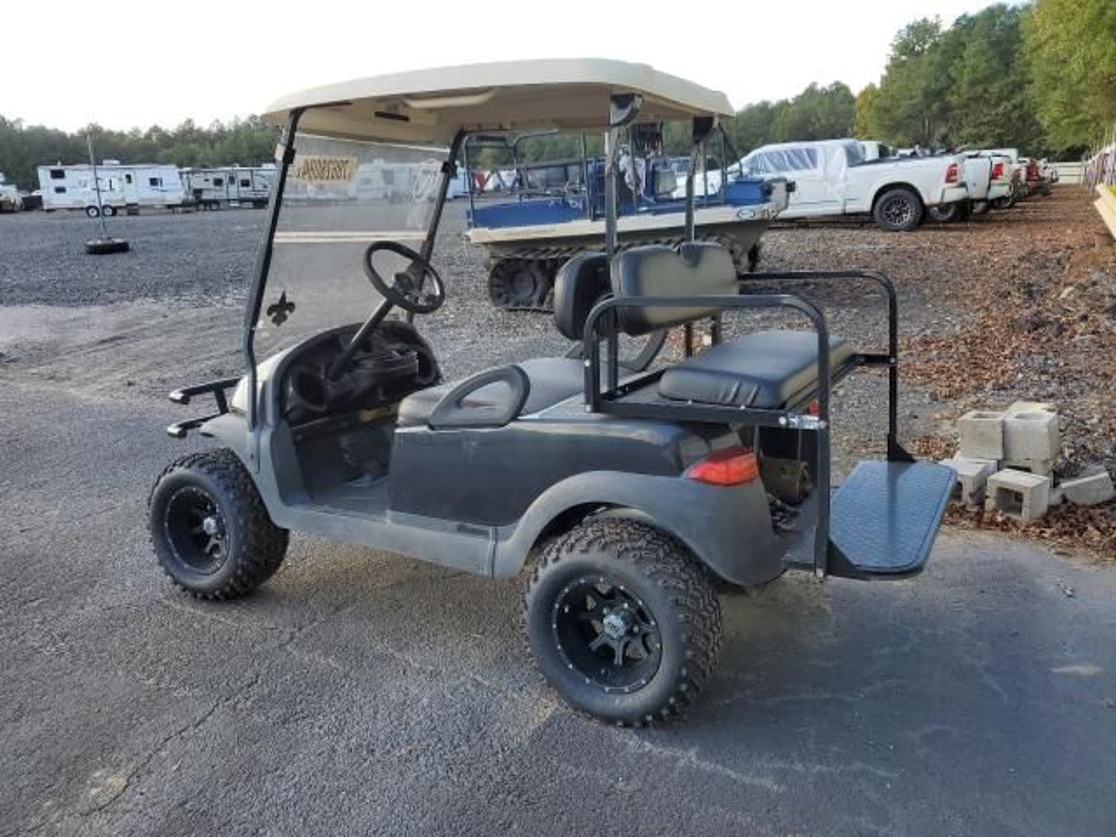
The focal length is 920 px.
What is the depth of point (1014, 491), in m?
4.14
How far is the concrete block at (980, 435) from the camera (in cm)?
433.2
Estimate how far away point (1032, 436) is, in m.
4.22
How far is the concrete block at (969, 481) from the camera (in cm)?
426.6
